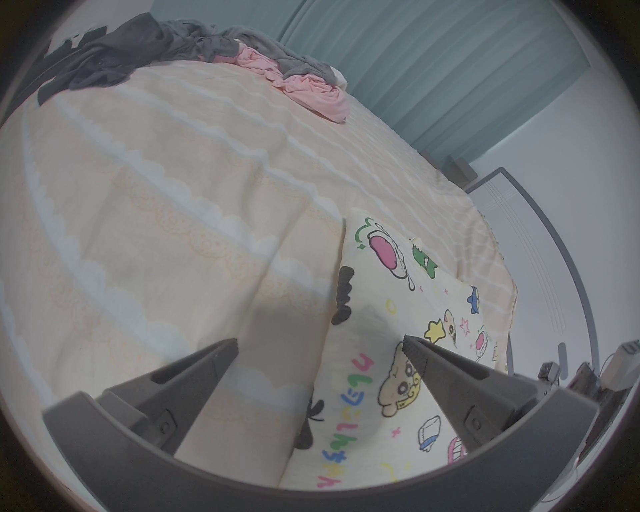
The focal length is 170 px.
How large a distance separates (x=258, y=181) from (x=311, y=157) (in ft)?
0.306

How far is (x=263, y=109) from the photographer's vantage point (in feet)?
0.646

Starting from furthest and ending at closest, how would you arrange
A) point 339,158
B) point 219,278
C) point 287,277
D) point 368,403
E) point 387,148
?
point 387,148 → point 339,158 → point 287,277 → point 219,278 → point 368,403

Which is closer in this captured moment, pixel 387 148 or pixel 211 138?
pixel 211 138

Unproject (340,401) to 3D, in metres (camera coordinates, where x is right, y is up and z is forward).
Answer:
(0.010, -0.072, 0.069)

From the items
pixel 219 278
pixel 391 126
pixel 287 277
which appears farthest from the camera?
pixel 391 126

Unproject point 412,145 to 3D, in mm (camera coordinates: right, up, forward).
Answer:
(779, 923, 1186)

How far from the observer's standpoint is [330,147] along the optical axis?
0.239 m

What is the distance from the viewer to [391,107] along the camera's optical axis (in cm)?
93.7

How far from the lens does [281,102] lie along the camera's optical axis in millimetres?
239

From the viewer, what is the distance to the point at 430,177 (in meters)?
0.668

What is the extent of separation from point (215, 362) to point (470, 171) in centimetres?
171.3

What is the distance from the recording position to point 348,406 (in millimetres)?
67

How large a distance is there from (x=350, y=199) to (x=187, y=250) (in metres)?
0.169

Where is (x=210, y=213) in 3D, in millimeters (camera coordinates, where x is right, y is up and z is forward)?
(-74, 29, 104)

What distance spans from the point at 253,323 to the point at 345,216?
0.132 m

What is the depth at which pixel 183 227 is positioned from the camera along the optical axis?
0.090 meters

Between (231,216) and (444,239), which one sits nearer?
(231,216)

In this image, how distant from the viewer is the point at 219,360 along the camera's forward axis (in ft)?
0.213

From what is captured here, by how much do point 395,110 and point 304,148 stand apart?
1319 mm

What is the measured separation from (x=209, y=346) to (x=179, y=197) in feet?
0.321

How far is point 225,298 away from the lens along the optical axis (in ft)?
0.291

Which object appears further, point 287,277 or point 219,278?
point 287,277
